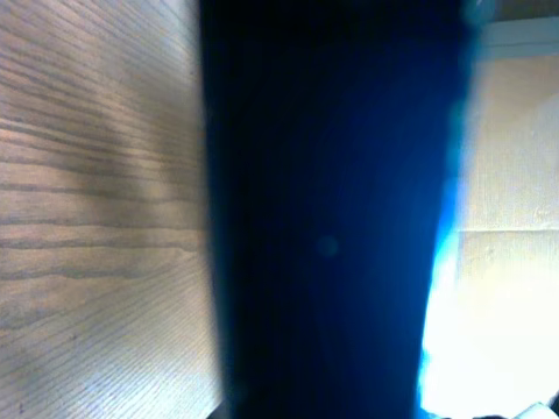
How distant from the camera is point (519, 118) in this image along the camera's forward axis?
2.796 feet

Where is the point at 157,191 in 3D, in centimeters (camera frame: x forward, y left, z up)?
(30.4, 9.4, 1.4)

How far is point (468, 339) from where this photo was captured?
91.1 cm

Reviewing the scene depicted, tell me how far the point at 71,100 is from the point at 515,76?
3.152ft

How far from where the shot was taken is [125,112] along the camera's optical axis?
0.863ft

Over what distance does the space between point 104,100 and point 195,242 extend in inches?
6.48

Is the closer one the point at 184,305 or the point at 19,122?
the point at 19,122

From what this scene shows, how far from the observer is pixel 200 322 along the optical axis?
38.1 cm

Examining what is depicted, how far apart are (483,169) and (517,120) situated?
0.138 metres

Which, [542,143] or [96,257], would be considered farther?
[542,143]

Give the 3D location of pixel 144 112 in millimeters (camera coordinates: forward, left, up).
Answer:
(287, 98, 72)

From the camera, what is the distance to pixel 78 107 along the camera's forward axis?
221 millimetres

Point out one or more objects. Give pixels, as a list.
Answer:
- phone [332, 210]

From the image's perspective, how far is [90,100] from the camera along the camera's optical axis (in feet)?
0.756

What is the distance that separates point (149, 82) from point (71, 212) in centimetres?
12.6

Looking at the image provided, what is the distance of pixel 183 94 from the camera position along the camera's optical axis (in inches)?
13.78

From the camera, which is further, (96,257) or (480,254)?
(480,254)

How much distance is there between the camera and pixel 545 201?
2.781ft
